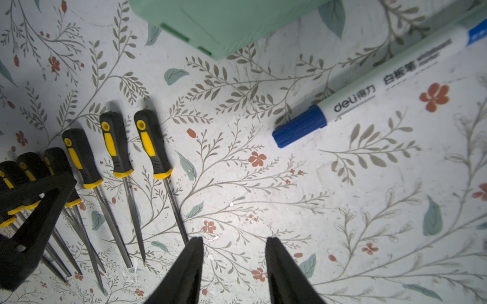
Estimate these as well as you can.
Your fingertips get to the marker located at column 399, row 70 if you move the hand 0.099 metres to the right, 0.082 metres up and 0.051 metres forward.
The blade located at column 132, row 208 lies ahead of the gripper tips, along the gripper axis, by 0.084 metres.
Laterally, the blade located at column 132, row 208 lies away from the gripper tips by 0.120 metres to the left.
